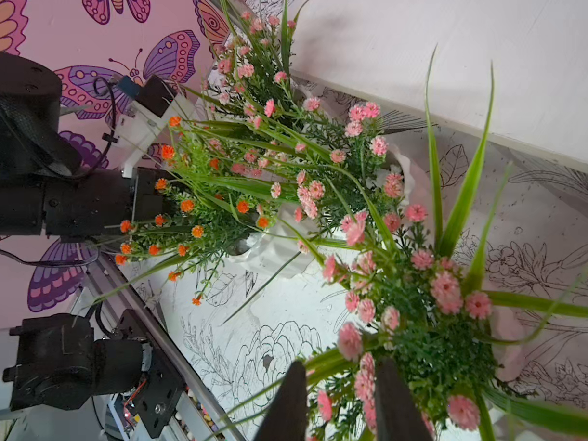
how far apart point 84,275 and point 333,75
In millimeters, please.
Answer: Straight line: 664 mm.
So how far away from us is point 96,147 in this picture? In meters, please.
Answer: That's 0.677 m.
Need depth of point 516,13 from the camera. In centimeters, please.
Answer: The depth is 22.8 cm.
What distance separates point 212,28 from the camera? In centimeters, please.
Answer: The camera is 73.6 cm from point 212,28.
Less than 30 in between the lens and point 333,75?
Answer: Yes.
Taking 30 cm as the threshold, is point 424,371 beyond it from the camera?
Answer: No.
